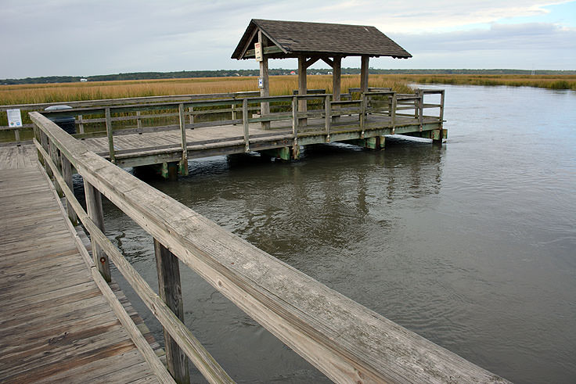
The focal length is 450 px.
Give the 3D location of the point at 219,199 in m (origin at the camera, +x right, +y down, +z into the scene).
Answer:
(-1.44, 0.16, 9.41)

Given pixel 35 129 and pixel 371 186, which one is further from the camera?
pixel 371 186

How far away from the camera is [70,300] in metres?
3.15

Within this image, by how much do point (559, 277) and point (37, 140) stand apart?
28.4 feet

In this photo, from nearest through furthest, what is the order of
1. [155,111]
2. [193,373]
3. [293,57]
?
[193,373] < [293,57] < [155,111]

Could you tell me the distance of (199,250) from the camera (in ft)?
4.90

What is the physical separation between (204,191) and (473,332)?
6.77 meters

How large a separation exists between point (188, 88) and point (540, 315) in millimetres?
25972

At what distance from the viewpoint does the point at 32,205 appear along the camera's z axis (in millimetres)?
5621

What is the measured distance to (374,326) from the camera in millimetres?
1050

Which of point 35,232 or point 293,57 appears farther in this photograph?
point 293,57

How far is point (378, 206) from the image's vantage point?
8.90m

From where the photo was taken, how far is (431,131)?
15828 millimetres

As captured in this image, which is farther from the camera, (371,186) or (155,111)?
(155,111)

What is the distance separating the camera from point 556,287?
562 cm

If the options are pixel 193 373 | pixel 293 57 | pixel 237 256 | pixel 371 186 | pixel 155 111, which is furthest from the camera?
pixel 155 111

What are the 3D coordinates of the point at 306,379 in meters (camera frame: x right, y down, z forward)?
(0.16, 1.67, 3.97)

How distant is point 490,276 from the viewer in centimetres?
591

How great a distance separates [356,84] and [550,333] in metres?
23.7

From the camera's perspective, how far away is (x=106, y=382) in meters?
2.25

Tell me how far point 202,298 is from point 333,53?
10660 millimetres

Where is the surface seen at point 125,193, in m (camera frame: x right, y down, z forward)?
(-0.79, 0.01, 2.18)

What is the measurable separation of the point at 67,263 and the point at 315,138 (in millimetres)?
9726
